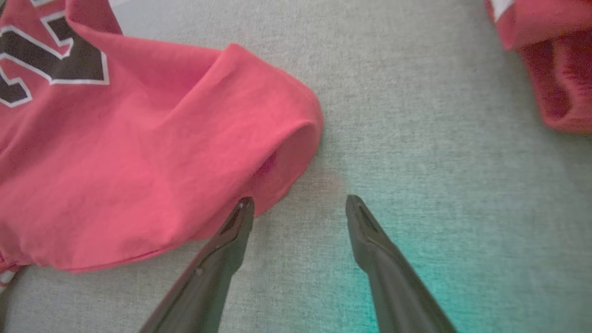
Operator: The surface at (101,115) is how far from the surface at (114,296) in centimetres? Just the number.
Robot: 10.8
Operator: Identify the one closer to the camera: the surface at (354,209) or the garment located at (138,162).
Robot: surface at (354,209)
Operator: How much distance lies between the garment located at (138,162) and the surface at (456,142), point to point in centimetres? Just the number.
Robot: 16.2
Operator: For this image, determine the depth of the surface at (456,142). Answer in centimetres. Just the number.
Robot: 11.0
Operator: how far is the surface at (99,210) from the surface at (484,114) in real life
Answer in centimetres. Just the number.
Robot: 20.3
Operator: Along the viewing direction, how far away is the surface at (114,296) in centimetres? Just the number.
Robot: 13.3
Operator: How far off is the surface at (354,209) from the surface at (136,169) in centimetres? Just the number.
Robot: 11.2
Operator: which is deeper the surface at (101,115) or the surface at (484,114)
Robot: surface at (101,115)
